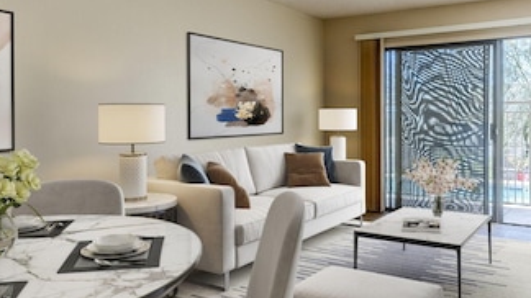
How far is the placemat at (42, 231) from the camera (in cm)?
178.0
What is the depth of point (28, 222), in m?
1.854
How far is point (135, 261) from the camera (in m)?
1.410
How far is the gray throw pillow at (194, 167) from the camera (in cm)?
352.7
